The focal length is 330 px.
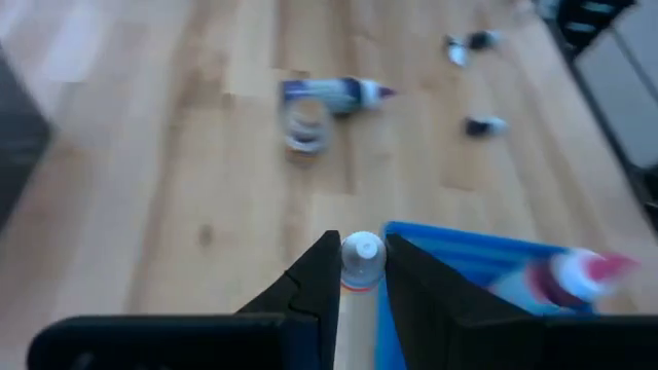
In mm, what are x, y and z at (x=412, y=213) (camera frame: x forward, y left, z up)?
(311, -75, -23)

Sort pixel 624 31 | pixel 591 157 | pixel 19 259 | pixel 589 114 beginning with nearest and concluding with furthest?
pixel 19 259, pixel 591 157, pixel 589 114, pixel 624 31

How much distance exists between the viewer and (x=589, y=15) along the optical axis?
0.626m

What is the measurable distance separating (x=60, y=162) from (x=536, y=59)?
567mm

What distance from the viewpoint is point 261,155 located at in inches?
12.36

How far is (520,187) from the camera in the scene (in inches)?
13.59

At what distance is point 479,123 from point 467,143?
0.078 feet

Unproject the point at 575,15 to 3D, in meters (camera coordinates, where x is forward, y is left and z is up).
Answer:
(0.629, -0.465, 0.329)

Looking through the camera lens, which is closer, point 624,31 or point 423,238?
point 423,238

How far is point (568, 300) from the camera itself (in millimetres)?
205

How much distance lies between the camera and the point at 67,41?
1.117 ft

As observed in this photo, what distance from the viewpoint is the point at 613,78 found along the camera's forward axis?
1.888 metres

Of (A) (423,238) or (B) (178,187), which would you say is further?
(B) (178,187)

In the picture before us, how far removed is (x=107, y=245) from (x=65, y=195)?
58 mm

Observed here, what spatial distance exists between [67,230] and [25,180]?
59 mm

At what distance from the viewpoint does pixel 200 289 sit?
0.249 m

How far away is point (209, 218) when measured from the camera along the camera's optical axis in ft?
0.907

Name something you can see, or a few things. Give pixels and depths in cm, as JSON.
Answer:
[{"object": "small white-capped bottle", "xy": [361, 256], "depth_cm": 10.4}, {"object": "blue slotted plastic basket", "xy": [464, 247], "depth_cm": 24.9}]
